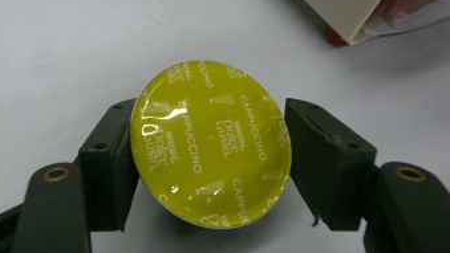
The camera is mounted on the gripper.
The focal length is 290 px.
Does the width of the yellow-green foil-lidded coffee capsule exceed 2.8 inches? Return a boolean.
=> False
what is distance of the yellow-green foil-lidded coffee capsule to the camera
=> 3.3 inches
